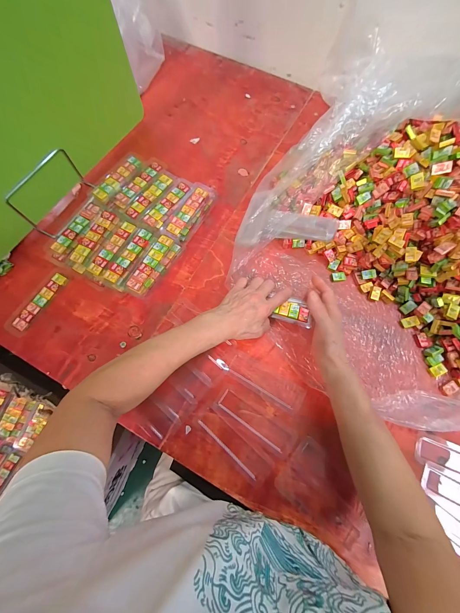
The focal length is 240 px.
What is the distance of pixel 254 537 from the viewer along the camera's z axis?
25.6cm

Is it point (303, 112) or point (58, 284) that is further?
point (303, 112)

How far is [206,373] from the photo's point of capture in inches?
16.61

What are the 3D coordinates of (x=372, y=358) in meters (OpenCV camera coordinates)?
(0.253, 0.092, 0.433)

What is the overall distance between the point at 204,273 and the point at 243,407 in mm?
257

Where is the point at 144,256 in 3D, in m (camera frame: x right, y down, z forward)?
(-0.162, -0.096, 0.464)

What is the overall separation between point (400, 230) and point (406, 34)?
44.4 cm

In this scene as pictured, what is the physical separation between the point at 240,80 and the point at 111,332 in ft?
2.464

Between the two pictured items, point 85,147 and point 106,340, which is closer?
point 106,340

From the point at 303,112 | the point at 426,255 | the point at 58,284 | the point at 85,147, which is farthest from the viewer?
the point at 303,112

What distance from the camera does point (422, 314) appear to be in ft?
1.402

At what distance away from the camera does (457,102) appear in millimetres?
407

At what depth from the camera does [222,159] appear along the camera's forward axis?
581 millimetres

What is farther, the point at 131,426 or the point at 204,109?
the point at 204,109

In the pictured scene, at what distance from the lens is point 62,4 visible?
398 millimetres

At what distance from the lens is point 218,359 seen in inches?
16.76

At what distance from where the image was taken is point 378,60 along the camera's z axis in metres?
0.427

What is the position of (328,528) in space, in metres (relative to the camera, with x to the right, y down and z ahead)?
(0.144, 0.325, 0.357)

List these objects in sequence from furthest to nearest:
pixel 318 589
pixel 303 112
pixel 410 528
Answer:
pixel 303 112 → pixel 410 528 → pixel 318 589

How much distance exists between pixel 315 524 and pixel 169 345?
0.339m

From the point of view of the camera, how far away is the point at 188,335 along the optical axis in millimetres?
353

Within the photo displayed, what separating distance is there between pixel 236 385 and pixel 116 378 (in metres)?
0.191

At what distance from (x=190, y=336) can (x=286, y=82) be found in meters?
0.774
